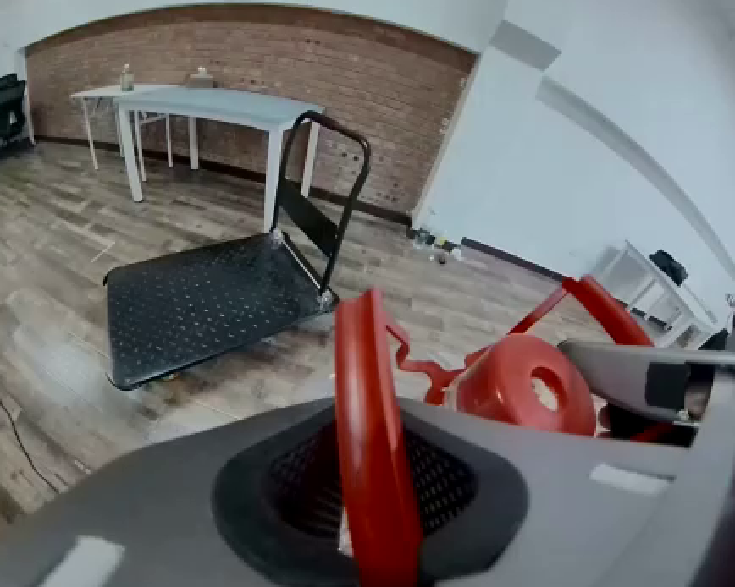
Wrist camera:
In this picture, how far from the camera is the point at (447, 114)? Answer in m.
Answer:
1.477 m
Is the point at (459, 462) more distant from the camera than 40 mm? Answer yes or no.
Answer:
Yes
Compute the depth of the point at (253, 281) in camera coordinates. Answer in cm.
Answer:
100.7 cm
